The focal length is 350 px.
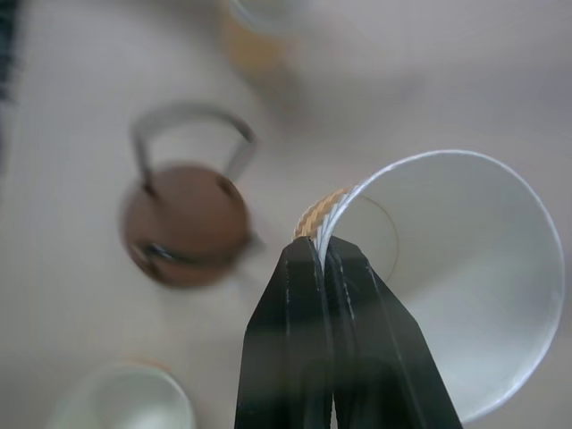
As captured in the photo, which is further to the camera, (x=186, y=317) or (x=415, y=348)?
(x=186, y=317)

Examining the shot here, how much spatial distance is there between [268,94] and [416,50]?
0.216 meters

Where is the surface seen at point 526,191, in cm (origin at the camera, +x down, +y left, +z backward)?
(-0.6, -6.0, -8.5)

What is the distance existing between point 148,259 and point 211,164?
9.5 centimetres

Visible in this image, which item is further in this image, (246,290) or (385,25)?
(385,25)

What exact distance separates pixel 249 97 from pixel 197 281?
0.593 ft

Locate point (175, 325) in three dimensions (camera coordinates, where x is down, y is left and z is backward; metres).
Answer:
(0.088, 0.083, -0.277)

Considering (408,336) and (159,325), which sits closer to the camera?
(408,336)

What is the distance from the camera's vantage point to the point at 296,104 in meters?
0.359

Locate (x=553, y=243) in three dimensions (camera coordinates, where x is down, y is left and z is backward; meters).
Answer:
(0.007, -0.069, -0.088)

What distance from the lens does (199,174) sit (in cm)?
30.3

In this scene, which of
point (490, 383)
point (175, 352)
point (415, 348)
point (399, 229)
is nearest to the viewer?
point (415, 348)

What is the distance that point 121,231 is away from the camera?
27.7 centimetres

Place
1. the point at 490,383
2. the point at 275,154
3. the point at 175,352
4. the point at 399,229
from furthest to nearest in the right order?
the point at 275,154 > the point at 175,352 > the point at 399,229 > the point at 490,383

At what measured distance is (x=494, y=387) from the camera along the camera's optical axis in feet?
0.287

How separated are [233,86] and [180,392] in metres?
0.269

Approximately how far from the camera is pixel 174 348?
0.894 ft

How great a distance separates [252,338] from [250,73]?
0.327 m

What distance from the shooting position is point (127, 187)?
0.285m

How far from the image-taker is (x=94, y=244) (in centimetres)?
27.0

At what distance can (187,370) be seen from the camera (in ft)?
0.891

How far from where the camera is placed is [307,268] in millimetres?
74
